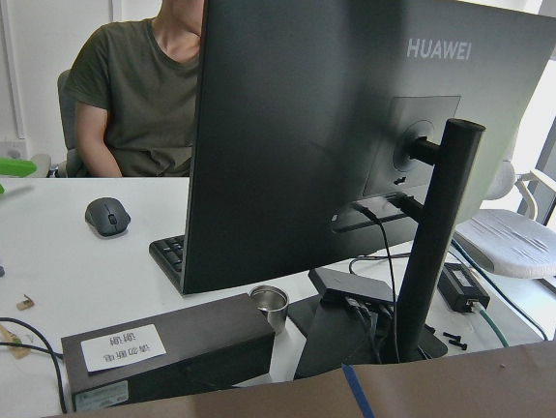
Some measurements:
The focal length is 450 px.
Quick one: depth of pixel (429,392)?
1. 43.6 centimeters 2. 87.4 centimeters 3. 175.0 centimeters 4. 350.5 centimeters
1
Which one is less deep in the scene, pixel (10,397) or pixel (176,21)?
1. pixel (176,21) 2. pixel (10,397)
2
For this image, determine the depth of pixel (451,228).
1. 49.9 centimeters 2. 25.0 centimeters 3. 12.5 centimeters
1
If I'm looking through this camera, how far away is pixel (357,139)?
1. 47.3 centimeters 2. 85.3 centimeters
1
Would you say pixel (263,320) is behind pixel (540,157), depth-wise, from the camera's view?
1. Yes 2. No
2
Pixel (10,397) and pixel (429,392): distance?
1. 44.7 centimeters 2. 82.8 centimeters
1
